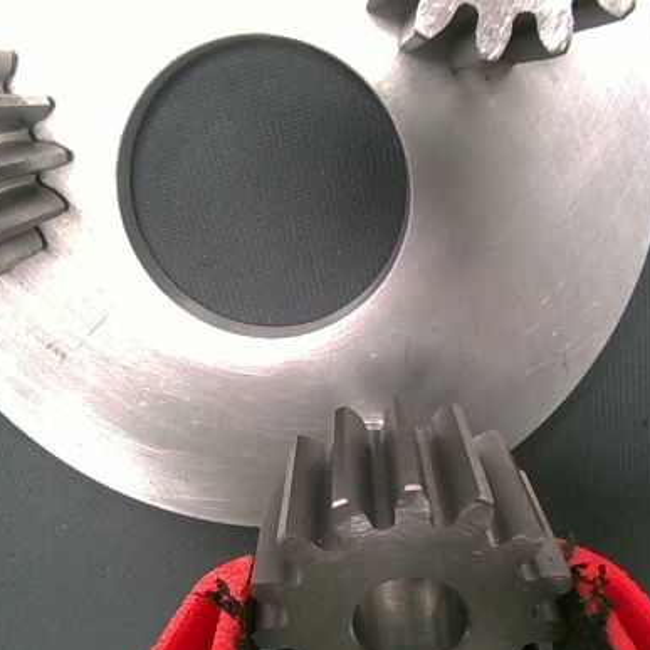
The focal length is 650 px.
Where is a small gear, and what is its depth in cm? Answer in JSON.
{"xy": [395, 603], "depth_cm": 9.0}
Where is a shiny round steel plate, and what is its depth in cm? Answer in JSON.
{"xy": [175, 403], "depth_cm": 12.8}
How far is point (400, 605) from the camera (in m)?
0.090
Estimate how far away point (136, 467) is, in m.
0.134
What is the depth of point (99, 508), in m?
0.146
